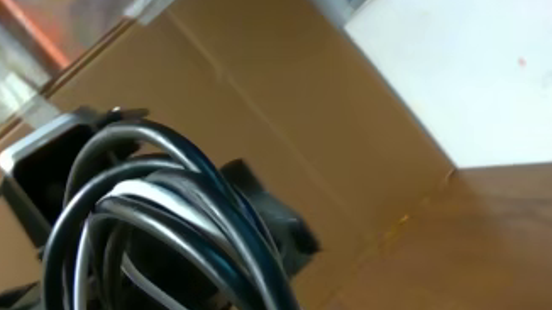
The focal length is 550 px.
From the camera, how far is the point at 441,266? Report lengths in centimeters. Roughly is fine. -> 78 centimeters
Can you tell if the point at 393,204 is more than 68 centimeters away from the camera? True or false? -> true
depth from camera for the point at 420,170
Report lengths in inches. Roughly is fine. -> 41 inches
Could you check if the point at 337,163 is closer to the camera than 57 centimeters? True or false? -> false
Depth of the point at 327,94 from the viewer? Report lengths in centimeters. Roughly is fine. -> 103 centimeters
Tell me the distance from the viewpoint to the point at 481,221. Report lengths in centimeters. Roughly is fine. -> 81 centimeters
